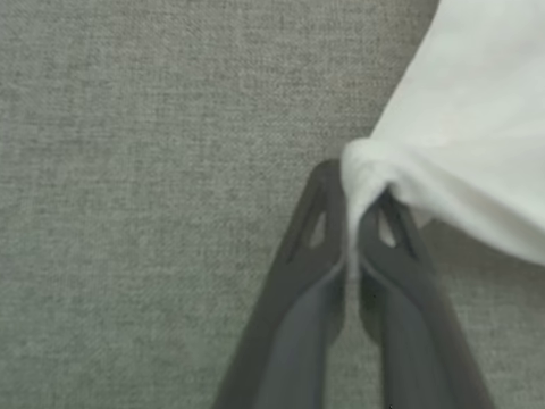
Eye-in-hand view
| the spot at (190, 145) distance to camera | 0.125 metres |
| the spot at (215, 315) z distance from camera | 0.116 metres |
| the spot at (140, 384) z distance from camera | 0.113 metres |
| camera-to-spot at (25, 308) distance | 0.116 metres |
